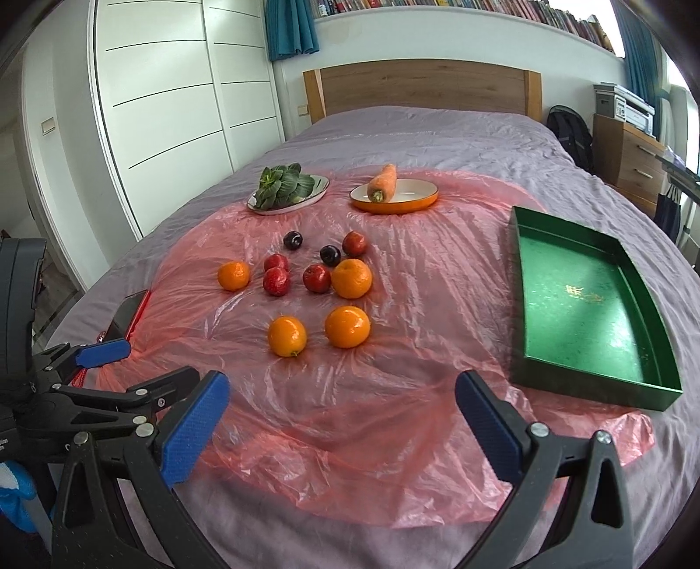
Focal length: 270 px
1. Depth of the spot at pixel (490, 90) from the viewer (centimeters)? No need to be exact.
109 cm
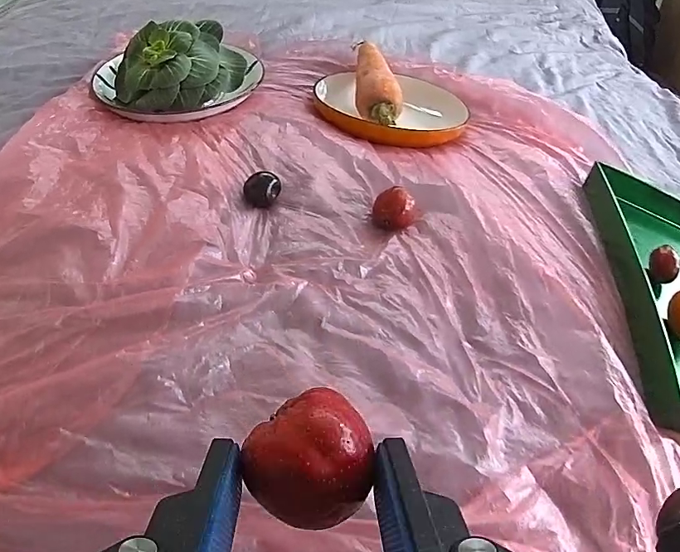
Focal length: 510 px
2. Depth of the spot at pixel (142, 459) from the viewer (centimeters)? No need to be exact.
23 cm
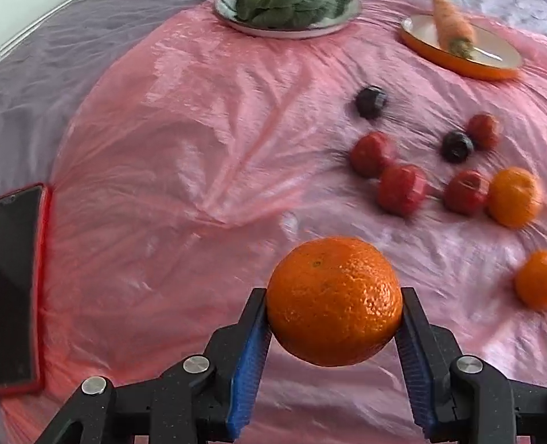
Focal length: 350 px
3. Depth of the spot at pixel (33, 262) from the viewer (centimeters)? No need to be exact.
20 cm
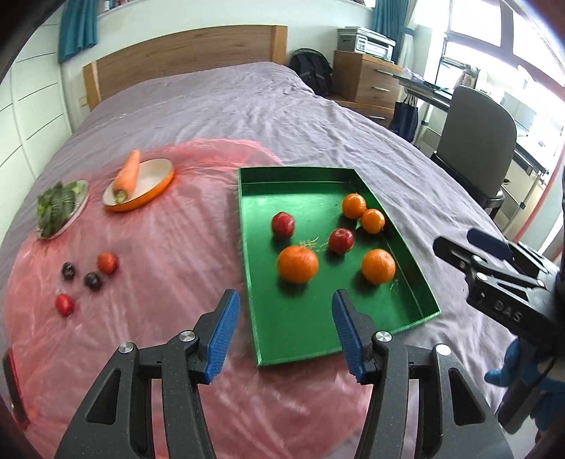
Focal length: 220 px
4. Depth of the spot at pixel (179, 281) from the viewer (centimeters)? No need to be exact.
23 cm
